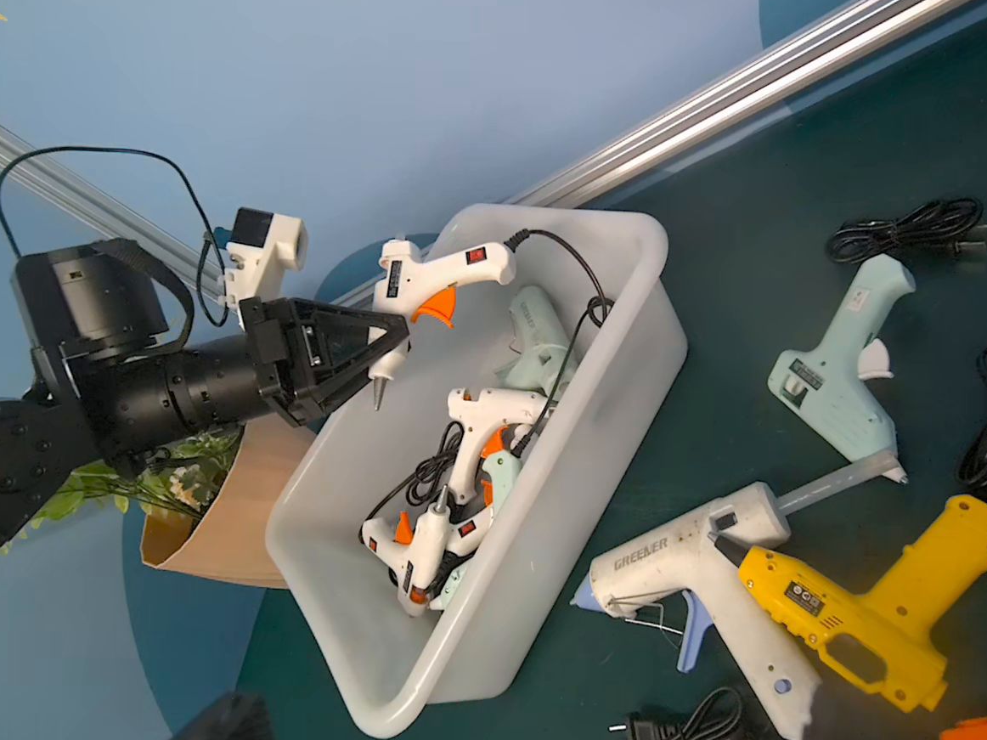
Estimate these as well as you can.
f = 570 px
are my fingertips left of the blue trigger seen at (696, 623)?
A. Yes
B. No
A. Yes
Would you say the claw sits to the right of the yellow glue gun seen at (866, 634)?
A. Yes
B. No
B. No
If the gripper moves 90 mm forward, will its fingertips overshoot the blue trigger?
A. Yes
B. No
B. No
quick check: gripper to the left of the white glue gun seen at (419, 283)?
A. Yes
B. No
B. No
